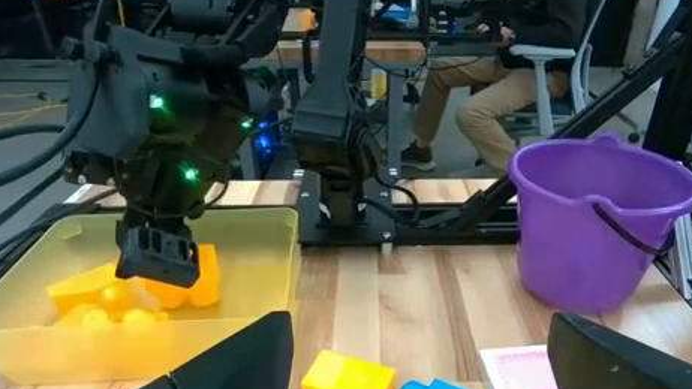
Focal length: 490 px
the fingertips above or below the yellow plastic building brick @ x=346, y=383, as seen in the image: above
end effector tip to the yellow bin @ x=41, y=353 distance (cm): 39
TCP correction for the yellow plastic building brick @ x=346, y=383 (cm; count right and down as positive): -4, 16
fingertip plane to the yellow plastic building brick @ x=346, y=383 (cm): 21
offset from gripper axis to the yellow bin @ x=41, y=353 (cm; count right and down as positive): -28, 15
